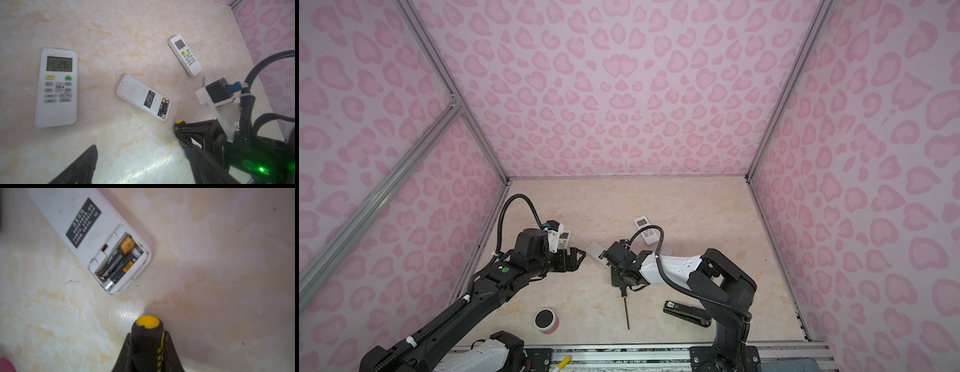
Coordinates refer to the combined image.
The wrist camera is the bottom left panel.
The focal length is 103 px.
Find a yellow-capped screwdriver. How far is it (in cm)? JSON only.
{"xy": [147, 327], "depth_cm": 8.1}
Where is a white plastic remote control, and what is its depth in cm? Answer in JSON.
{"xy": [63, 209], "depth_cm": 9.0}
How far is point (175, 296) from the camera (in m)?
0.09
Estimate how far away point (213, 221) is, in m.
0.08
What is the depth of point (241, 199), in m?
0.07
